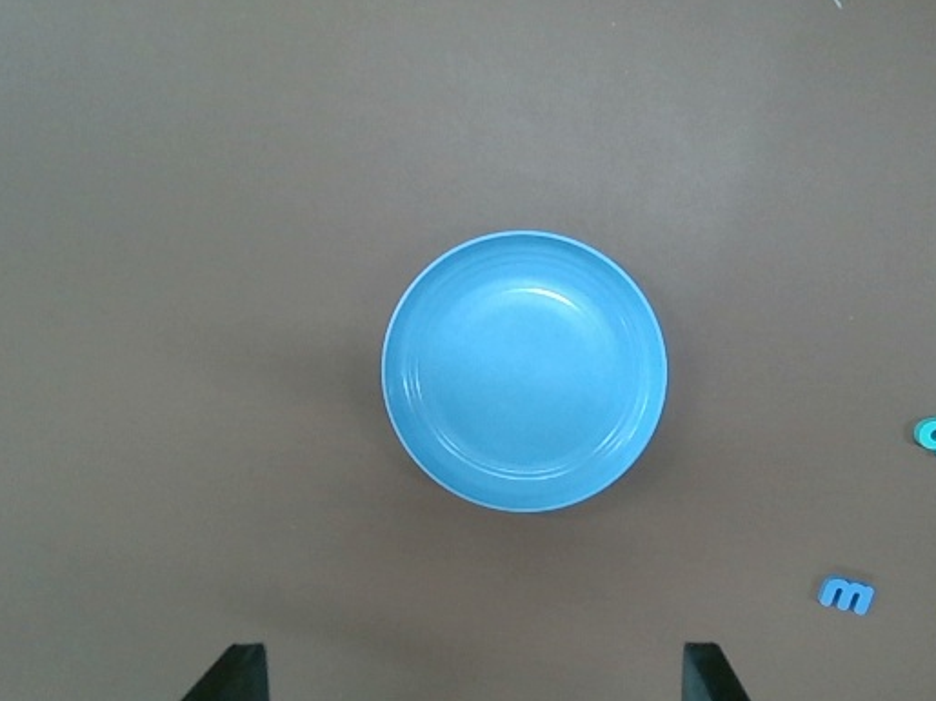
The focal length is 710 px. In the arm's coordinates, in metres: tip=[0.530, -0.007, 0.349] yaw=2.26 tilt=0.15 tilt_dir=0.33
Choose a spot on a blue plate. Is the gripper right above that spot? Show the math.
Blue plate: at (526, 349)
Spot straight below the gripper: (532, 370)
Gap right in the image: about -0.005 m
Gap up in the image: about 0.014 m
Image right, in the arm's axes = (cos(yaw), sin(yaw)) = (cos(2.26), sin(2.26)) = (-0.636, 0.772)
Image up, in the arm's axes = (-sin(yaw), cos(yaw)) = (-0.772, -0.636)
Move = gap right * image right + gap up * image up = -0.005 * (-0.636, 0.772) + 0.014 * (-0.772, -0.636) = (-0.008, -0.013) m
Target = tip + move = (0.530, -0.007) + (-0.008, -0.013) = (0.522, -0.020) m
Length of the move = sqrt((-0.008)^2 + (-0.013)^2) = 0.015 m
Lined up (within 0.02 m)? 0.015 < 0.02, so yes
